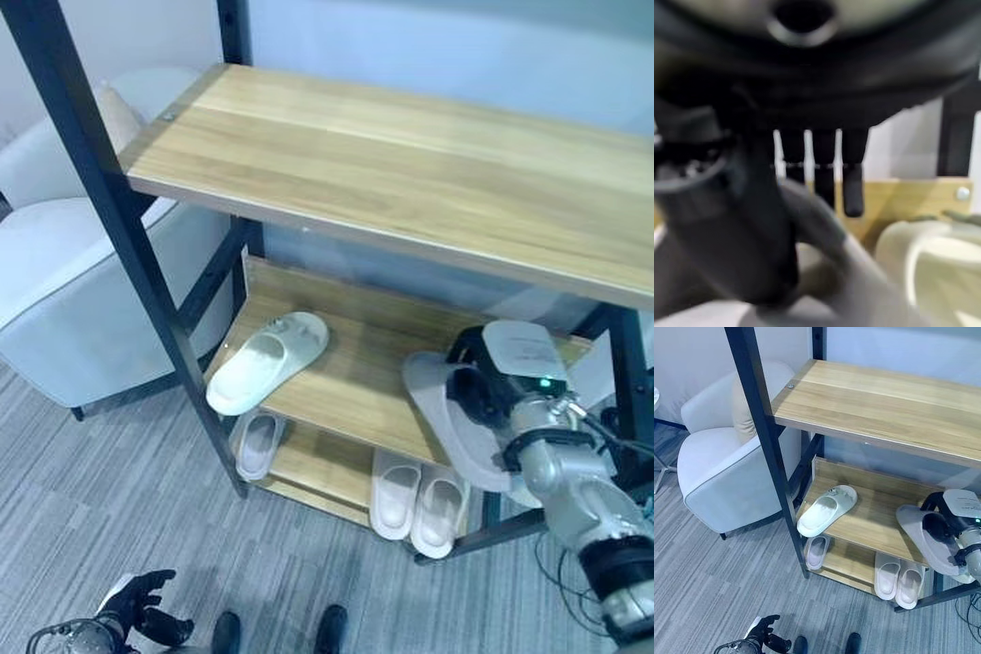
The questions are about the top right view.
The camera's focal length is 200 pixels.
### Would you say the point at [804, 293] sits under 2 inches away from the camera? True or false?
False

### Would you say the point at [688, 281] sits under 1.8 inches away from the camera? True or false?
False

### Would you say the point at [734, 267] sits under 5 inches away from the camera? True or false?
True

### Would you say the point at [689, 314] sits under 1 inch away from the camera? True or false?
False

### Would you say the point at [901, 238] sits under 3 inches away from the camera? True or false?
False

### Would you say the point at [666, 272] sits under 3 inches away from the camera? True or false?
False

